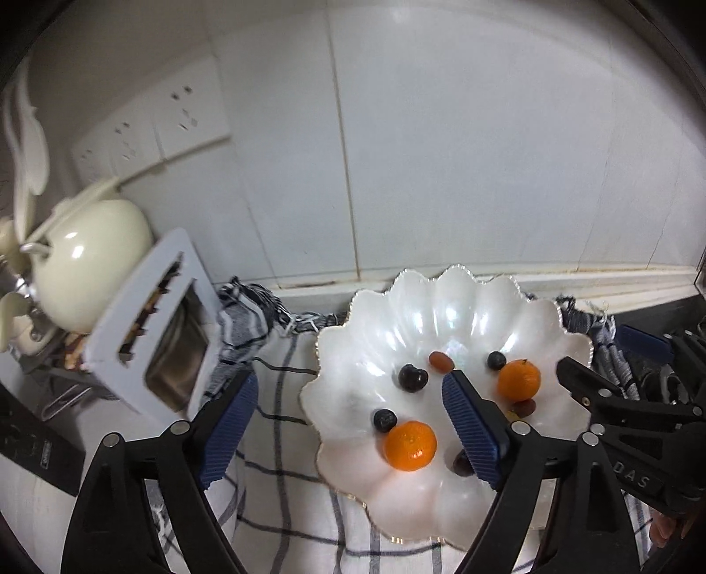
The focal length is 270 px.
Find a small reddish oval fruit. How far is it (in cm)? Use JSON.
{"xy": [441, 362], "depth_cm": 27.0}
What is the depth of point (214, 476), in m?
0.065
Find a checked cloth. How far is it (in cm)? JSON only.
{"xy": [283, 486], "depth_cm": 20.6}
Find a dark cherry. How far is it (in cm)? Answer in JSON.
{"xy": [411, 378], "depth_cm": 25.1}
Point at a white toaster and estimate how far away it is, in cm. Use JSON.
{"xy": [150, 327], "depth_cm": 19.7}
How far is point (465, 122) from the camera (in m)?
0.203
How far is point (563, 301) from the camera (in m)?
0.315
